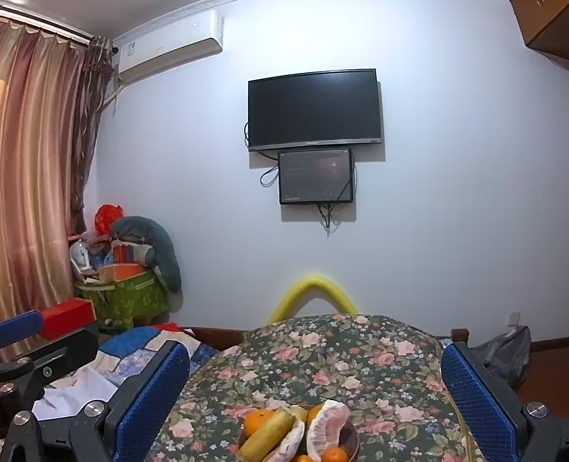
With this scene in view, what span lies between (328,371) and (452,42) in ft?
6.197

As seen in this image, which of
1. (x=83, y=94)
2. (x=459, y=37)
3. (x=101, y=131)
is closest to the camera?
(x=459, y=37)

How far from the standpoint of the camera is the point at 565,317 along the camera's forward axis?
4.267 ft

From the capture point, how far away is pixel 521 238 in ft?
4.478

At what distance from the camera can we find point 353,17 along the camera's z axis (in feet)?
4.929

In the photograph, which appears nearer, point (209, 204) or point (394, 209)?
point (394, 209)

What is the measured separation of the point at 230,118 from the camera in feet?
5.716

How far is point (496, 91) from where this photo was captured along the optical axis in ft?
4.349

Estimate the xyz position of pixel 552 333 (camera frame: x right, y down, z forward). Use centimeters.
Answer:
(179.2, 64.0, 133.7)

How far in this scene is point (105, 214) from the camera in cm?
195.3

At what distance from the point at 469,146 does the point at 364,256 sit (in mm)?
881

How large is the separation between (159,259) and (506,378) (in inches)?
81.62

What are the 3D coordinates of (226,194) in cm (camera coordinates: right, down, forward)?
(-34.5, -21.9, 178.1)

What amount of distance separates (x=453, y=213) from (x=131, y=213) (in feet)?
6.788

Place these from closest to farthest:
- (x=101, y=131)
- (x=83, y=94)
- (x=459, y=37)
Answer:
(x=459, y=37), (x=83, y=94), (x=101, y=131)

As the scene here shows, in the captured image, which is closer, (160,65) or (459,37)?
(459,37)

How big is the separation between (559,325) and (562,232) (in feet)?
2.131

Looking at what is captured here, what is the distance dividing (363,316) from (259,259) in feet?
3.178

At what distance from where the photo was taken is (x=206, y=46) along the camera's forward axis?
5.494 ft

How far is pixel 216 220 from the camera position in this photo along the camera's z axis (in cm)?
180.7

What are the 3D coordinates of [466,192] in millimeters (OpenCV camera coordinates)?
(993, -238, 1439)

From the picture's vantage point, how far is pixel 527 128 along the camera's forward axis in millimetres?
1293

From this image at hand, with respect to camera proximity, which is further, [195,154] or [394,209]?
[195,154]
